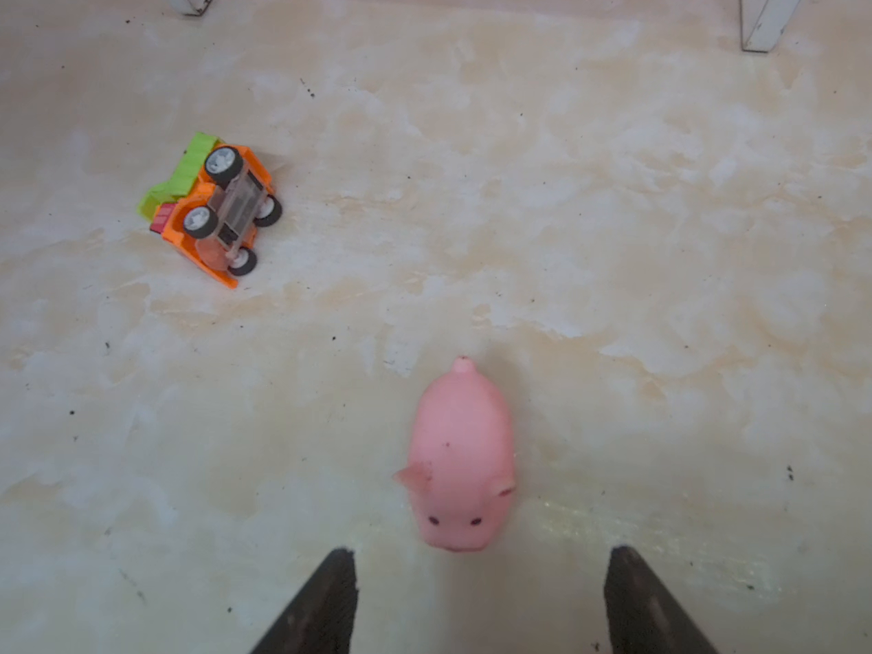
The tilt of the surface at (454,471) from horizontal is 2°.
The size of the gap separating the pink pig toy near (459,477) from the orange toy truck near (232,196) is 8.9 centimetres.
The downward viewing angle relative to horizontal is 67°.
